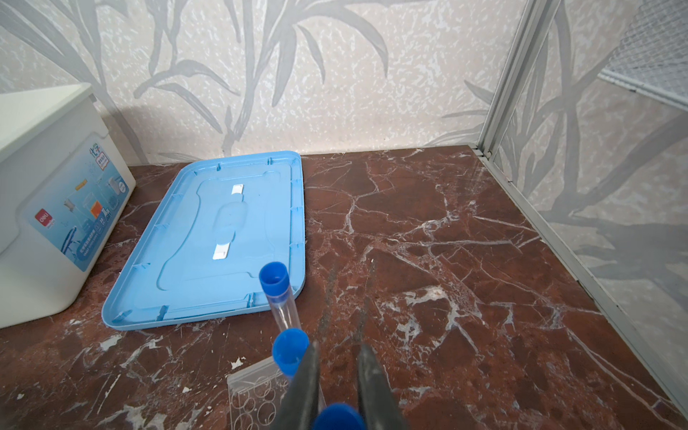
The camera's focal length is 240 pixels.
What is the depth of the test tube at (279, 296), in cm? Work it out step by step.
Physical size ≈ 1.4 cm
Edge pixels: (267, 300), (292, 293)
Size in pixels = sqrt((292 - 267)^2 + (300 - 293)^2) = 26 px
Depth = focal length * physical size / size in pixels = 240 * 1.4 / 26 = 12.9 cm
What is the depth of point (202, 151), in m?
0.576
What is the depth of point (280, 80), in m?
0.486
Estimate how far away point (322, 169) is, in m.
0.496
